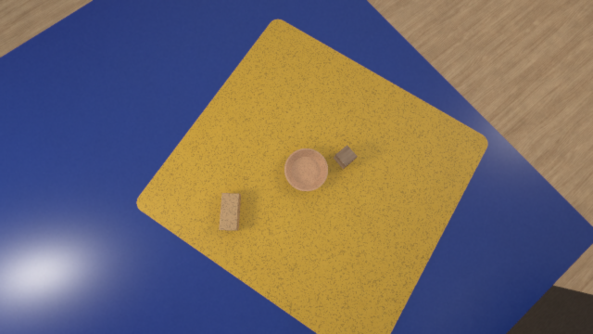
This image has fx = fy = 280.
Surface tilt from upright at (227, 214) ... 90 degrees
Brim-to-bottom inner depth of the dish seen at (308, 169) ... 1.0 cm
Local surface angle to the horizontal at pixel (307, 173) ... 0 degrees
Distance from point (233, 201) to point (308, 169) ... 12.1 cm
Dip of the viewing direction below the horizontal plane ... 79 degrees
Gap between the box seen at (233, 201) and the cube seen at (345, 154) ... 15.1 cm
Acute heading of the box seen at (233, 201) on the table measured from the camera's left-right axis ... 88 degrees
